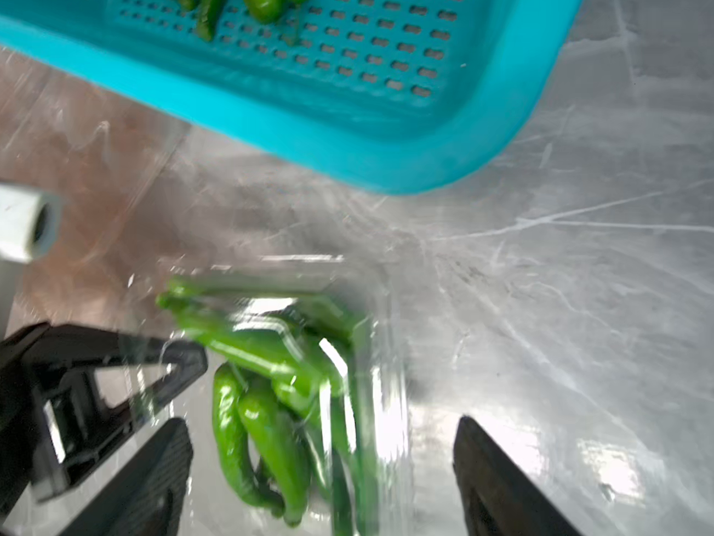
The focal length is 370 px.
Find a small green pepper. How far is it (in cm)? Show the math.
Location: (266, 417)
Opposite edges: (253, 385), (306, 510)
Span in the image = √((306 - 253)² + (510 - 385)²) = 136 px
Physical span ≈ 7.2 cm
Depth = focal length × physical span / span in the image = 370 × 7.2 / 136 = 19.6 cm
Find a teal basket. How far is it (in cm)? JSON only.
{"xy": [390, 85], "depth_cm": 19.8}
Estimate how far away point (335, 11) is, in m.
0.212
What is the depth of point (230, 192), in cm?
25.2
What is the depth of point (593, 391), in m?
0.168
